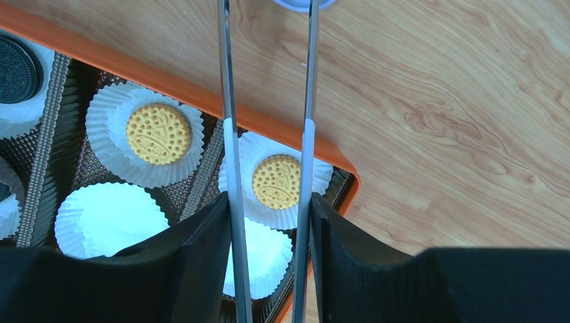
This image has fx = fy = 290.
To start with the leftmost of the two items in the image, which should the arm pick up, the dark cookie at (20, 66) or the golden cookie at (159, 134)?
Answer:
The dark cookie
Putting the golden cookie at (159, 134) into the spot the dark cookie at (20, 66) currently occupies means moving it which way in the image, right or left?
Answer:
Left
